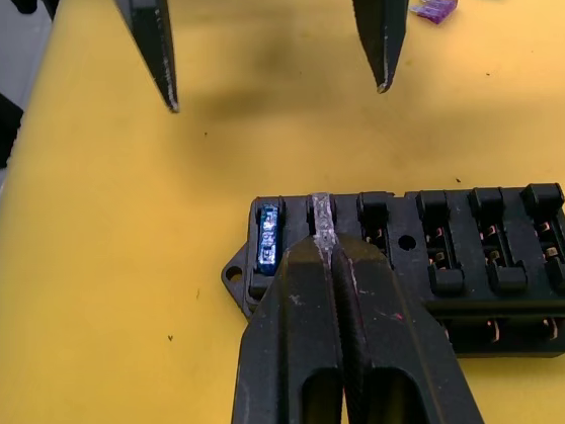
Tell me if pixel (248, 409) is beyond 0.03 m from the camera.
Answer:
yes
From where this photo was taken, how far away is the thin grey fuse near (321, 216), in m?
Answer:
0.11
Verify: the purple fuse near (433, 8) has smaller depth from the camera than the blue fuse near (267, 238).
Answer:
no
